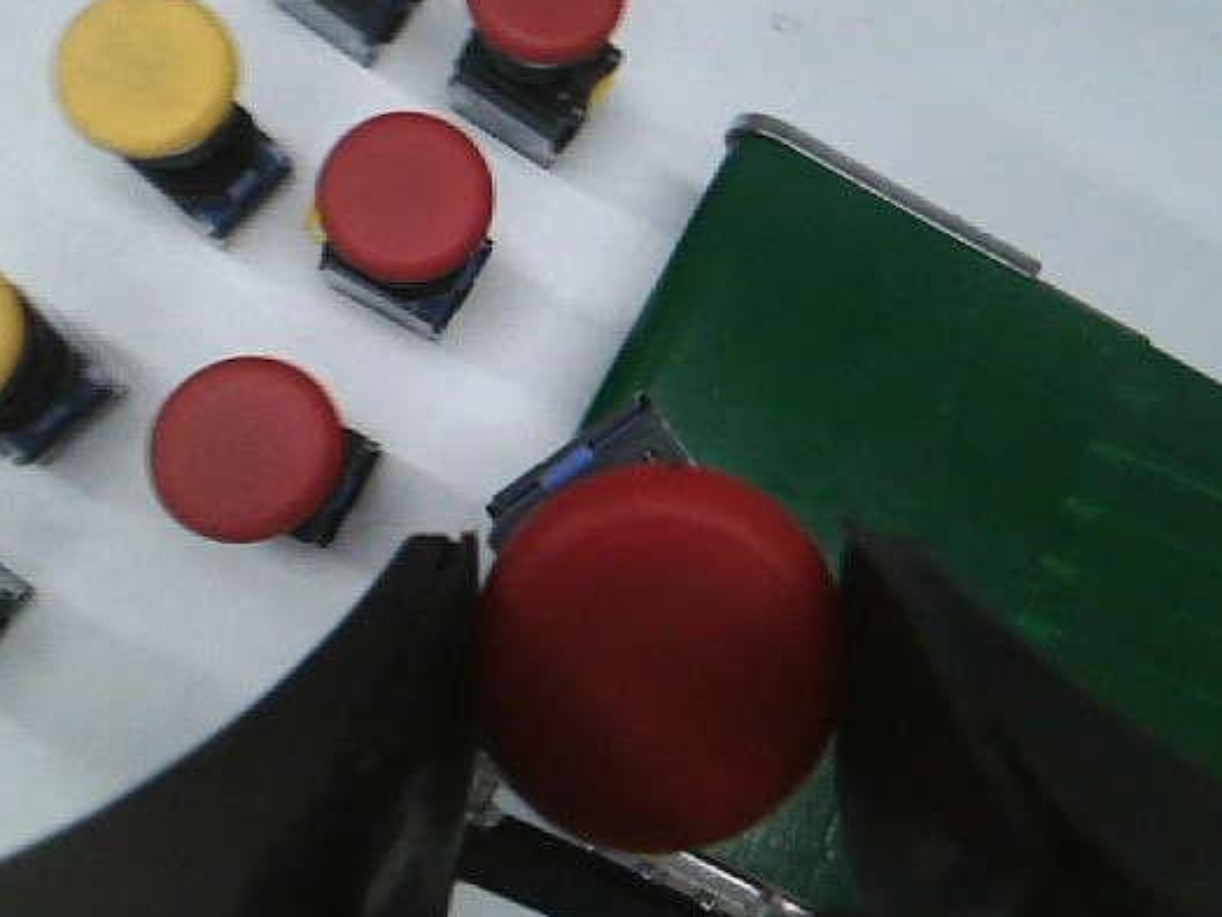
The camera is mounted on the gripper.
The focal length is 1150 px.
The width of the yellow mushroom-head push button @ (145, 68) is 3.4 centimeters.
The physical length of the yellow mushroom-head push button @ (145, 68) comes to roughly 6.4 centimeters.
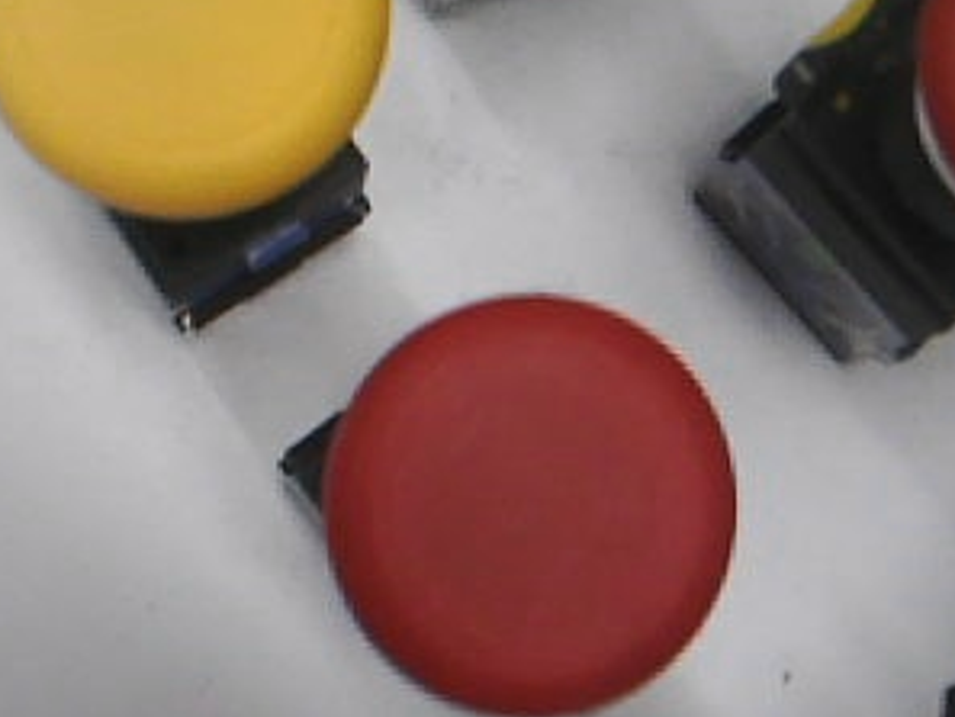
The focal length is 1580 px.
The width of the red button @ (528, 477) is 3.8 centimeters.
